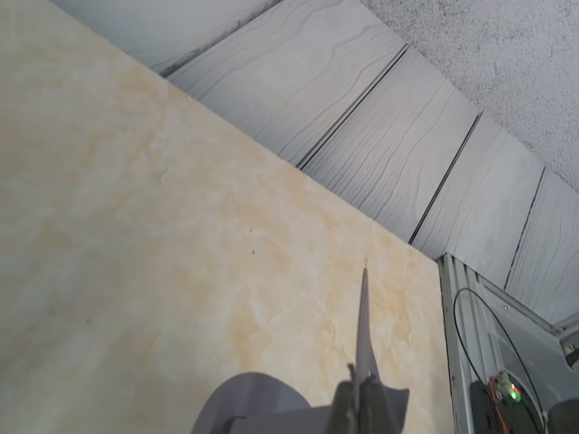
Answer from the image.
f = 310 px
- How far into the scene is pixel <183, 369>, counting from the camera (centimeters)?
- 24.9 centimeters.
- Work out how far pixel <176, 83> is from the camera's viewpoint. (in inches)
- 18.7 inches.
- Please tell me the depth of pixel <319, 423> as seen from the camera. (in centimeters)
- 12.1 centimeters.
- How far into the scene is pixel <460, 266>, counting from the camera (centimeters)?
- 51.6 centimeters.
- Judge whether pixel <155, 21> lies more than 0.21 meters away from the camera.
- Yes.
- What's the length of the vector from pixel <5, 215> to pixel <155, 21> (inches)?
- 11.4 inches.
